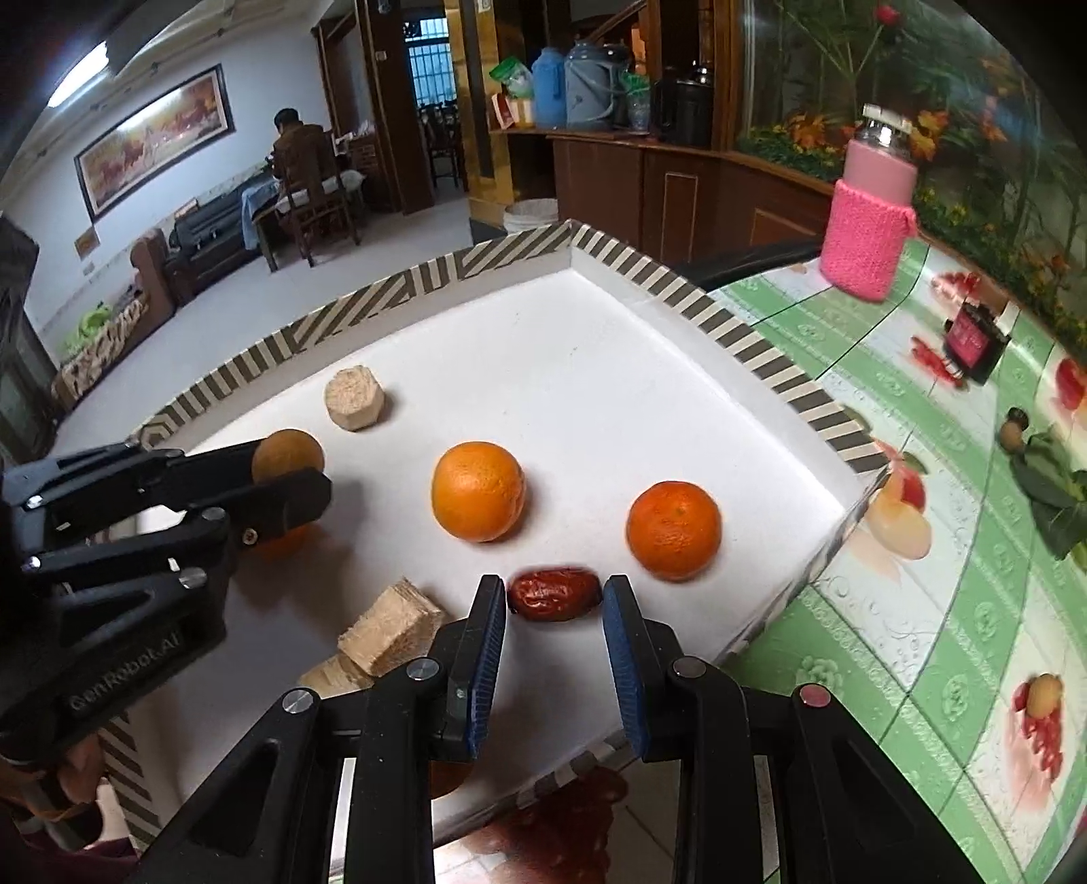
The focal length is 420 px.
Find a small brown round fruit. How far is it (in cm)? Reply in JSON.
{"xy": [284, 452], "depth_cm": 12.4}
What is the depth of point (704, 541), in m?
0.124
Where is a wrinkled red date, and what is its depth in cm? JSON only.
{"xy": [549, 593], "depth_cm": 11.9}
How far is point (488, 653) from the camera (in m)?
0.091
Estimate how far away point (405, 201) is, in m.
2.722
